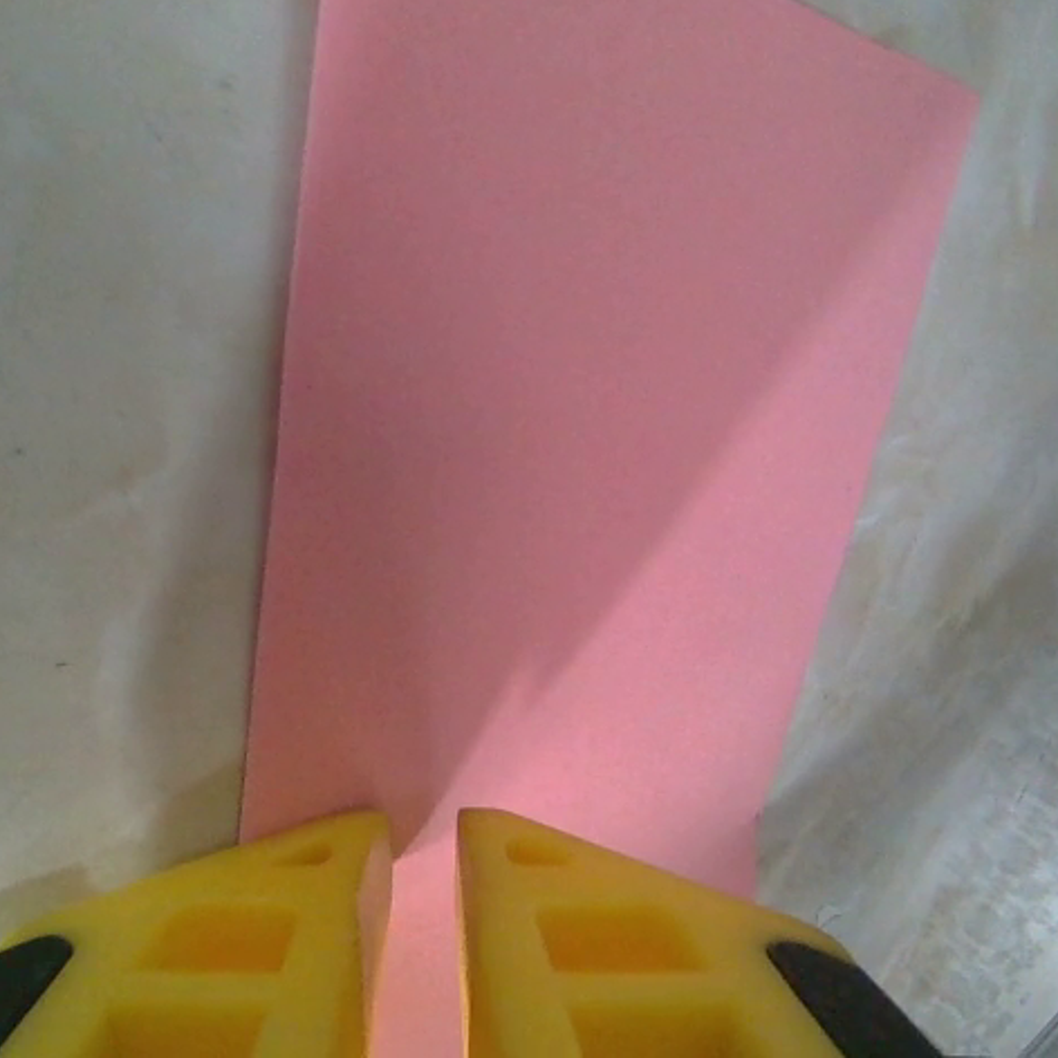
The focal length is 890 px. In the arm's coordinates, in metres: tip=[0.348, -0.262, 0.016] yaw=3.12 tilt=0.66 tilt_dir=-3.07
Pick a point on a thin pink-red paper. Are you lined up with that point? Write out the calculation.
Thin pink-red paper: pixel (619, 223)
Where the gripper would land, going straight down: (405, 839)
Gap right in the picture ~ 0.024 m
Gap up in the picture ~ 0.063 m
Picture right, in the arm's axes = (cos(yaw), sin(yaw)) = (cos(3.12), sin(3.12)) = (-1.000, 0.022)
Picture up, in the arm's axes = (-sin(yaw), cos(yaw)) = (-0.022, -1.000)
Move = gap right * picture right + gap up * picture up = 0.024 * (-1.000, 0.022) + 0.063 * (-0.022, -1.000) = (-0.025, -0.062) m
Goal = tip + move = (0.348, -0.262) + (-0.025, -0.062) = (0.323, -0.324) m
Distance to move = sqrt((-0.025)**2 + (-0.062)**2) = 0.067 m
Lined up (within 0.02 m)? 0.067 >= 0.02, so no
